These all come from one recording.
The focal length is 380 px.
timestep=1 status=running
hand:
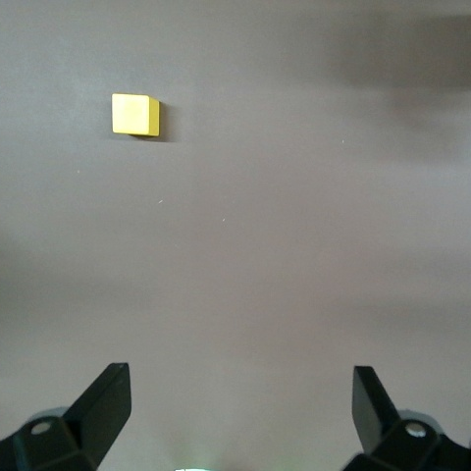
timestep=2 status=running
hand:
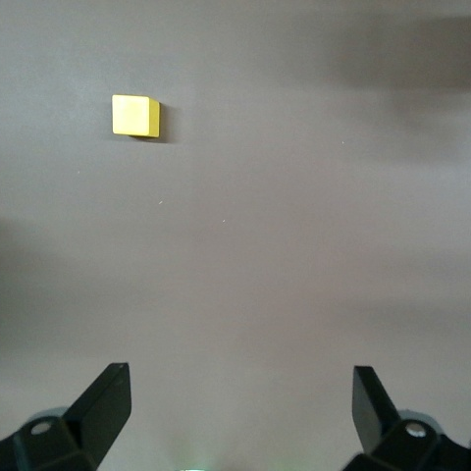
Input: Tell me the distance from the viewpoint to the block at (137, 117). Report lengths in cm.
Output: 50.3 centimeters.
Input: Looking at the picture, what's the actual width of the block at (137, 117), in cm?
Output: 6.3 centimeters.
